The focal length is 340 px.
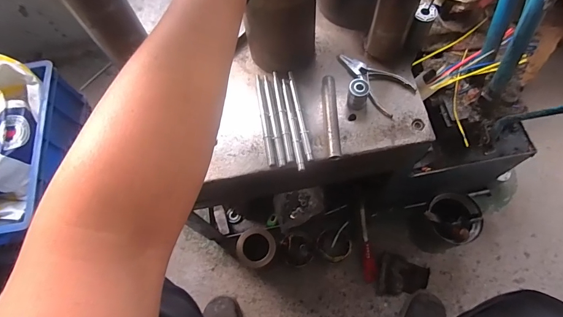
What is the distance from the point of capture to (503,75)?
0.550 m

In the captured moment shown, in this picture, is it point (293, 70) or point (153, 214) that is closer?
point (153, 214)

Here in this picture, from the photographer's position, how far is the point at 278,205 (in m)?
0.858

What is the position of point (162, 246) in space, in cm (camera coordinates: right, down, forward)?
(-8.7, 6.4, 25.8)

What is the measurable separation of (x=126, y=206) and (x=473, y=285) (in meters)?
0.885

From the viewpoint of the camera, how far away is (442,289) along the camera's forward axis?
0.836m

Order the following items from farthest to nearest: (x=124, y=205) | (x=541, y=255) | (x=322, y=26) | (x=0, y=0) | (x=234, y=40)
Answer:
(x=0, y=0) → (x=541, y=255) → (x=322, y=26) → (x=234, y=40) → (x=124, y=205)

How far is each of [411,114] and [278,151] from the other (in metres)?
0.222

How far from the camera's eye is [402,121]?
536 millimetres

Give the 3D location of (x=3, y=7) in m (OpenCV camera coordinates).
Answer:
(-0.789, -0.432, 1.016)

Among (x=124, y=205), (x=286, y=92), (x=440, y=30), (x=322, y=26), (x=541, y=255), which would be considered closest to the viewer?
(x=124, y=205)

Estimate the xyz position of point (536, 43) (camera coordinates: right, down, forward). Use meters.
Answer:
(0.693, -0.311, 0.892)

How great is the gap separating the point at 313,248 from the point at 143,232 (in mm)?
676

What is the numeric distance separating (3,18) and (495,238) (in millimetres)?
1509

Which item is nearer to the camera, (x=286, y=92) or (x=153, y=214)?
(x=153, y=214)

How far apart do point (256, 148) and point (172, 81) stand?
0.277 m

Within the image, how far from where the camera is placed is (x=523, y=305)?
1.352 ft

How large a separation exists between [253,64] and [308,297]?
594 millimetres

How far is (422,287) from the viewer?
0.831 m

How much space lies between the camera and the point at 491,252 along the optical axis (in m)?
0.855

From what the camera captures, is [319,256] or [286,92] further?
[319,256]

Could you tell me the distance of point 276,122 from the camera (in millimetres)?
538

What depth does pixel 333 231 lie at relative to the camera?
34.70 inches
